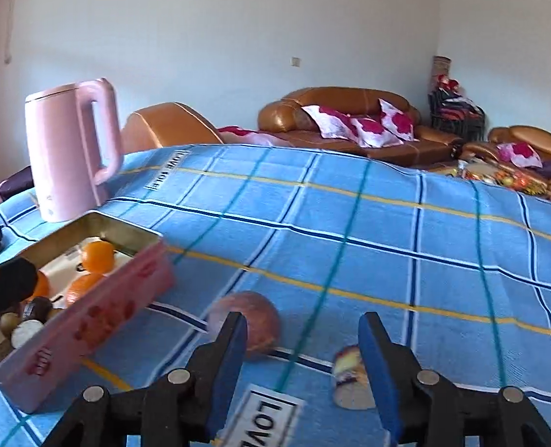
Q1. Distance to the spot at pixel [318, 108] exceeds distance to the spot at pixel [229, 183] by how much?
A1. 189.1 centimetres

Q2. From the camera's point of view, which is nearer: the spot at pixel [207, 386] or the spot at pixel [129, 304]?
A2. the spot at pixel [207, 386]

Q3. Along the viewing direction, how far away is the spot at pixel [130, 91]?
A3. 193.1 centimetres

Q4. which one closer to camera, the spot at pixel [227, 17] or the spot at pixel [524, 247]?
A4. the spot at pixel [524, 247]

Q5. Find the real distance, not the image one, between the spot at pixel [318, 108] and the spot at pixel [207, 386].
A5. 246.9 centimetres

